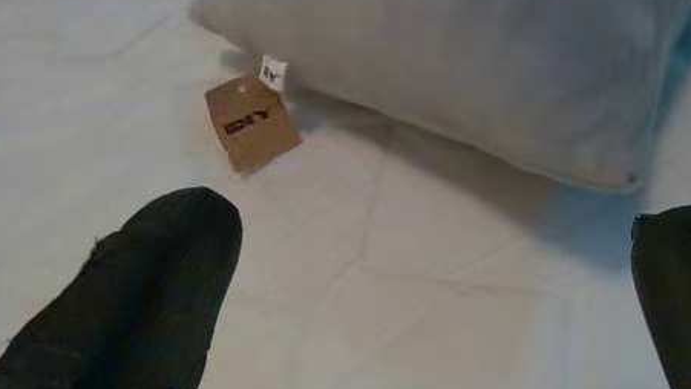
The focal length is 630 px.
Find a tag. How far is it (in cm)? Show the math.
Location: (250, 118)
Edges: (231, 80), (270, 159)
Size in pixels = √((270 − 231)² + (159 − 80)²) = 88 px
Physical size ≈ 4.7 cm
Depth = focal length × physical size ÷ size in pixels = 630 × 4.7 ÷ 88 = 33.6 cm
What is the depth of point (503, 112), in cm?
21.8
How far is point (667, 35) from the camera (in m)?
0.21
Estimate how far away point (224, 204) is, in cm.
9.6
